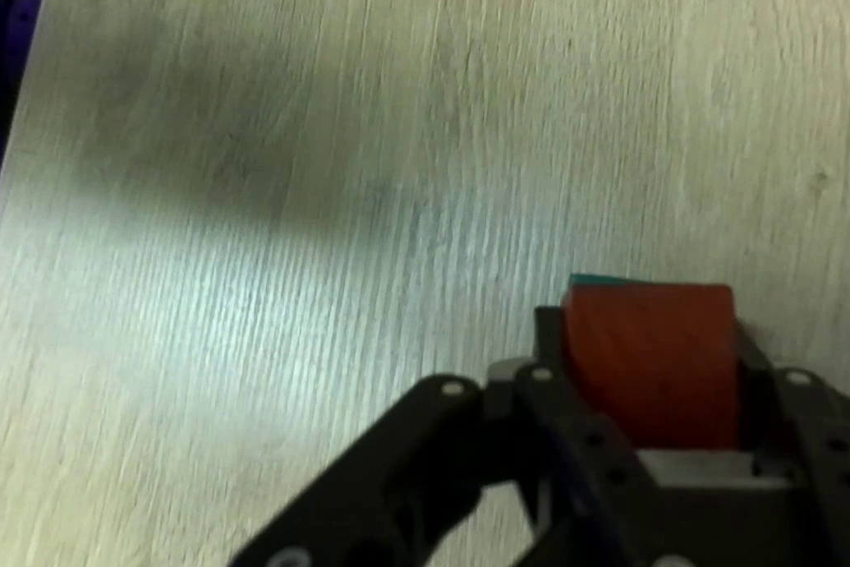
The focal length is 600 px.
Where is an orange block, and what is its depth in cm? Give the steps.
Pixel: (655, 366)
Edge pixels: (571, 365), (737, 365)
Size in the image = 737 - 571 = 166 px
Physical size ≈ 3.9 cm
Distance = focal length · physical size / size in the image = 600 · 3.9 / 166 = 14.1 cm
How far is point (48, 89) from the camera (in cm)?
30.0
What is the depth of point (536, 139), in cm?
25.9
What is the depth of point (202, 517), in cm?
26.2
